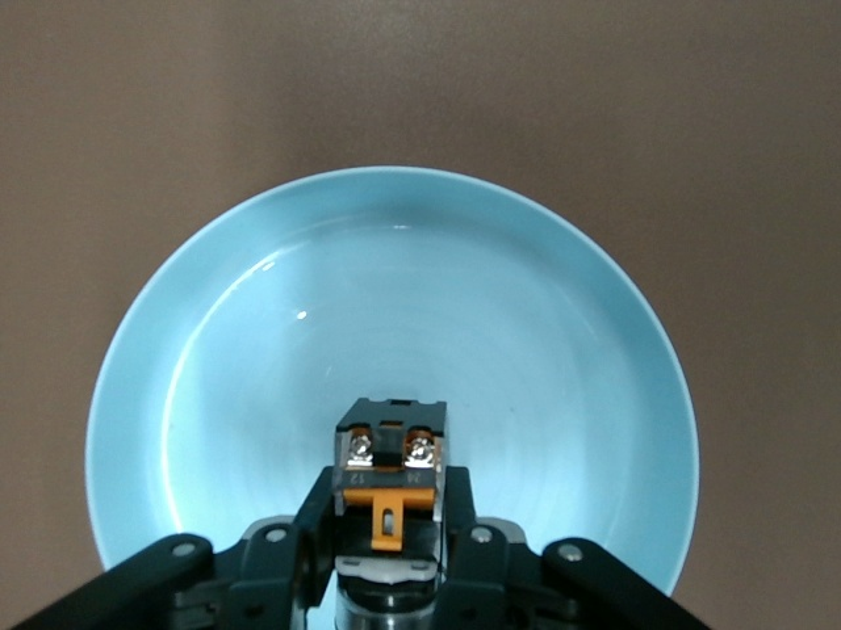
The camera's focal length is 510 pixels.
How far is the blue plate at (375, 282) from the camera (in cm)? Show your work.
Physical span: about 17.6 cm
Edges: (105, 360), (685, 386)
Span in pixels = sqrt((685 - 105)^2 + (386 - 360)^2) = 581 px
Depth = focal length * physical span / span in pixels = 510 * 17.6 / 581 = 15.4 cm
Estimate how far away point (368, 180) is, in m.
0.15
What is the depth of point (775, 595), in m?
0.18
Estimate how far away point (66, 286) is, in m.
0.17
